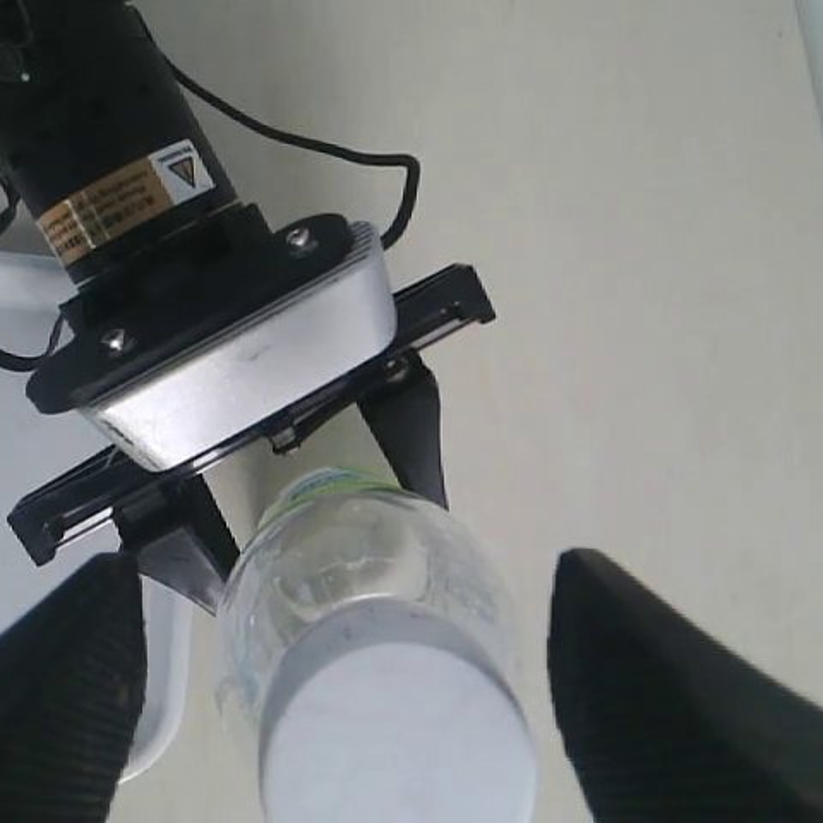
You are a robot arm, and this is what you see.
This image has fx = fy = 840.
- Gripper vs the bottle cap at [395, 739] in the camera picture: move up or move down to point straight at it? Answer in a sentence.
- That's a move down.
